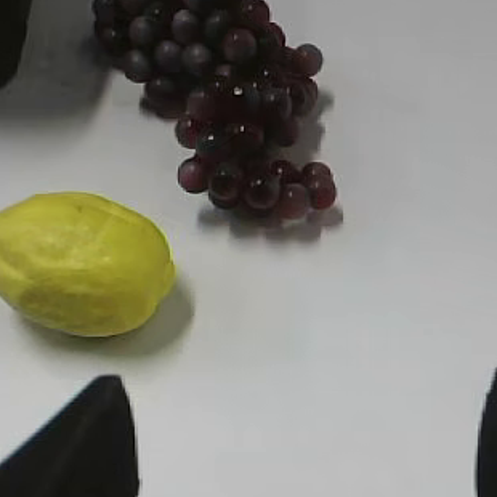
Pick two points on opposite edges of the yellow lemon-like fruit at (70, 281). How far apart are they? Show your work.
Actual size: about 6.7 cm
Edge pixels: (54, 331), (100, 196)
Size in the image = sqrt((100 - 54)^2 + (331 - 196)^2) = 143 px
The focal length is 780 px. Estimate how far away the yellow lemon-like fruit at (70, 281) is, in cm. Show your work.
Depth = focal length * actual size / size in the image = 780 * 6.7 / 143 = 36.5 cm
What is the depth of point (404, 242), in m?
0.446
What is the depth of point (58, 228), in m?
0.350
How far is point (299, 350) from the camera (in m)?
0.408
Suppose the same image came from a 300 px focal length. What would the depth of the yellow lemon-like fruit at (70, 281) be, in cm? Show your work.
Depth = focal length * actual size / size in the image = 300 * 6.7 / 143 = 14.1 cm
